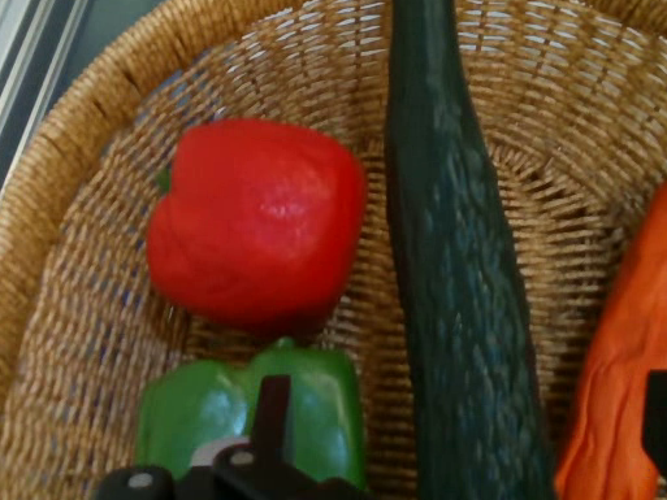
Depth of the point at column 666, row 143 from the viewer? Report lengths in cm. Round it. 28 centimetres
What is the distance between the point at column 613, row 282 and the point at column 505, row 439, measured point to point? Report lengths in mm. 94 millimetres
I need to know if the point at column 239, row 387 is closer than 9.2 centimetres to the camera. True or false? false
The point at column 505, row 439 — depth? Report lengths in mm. 195 millimetres
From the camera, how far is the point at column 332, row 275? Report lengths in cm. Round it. 24 centimetres
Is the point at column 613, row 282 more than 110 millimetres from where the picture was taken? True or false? true
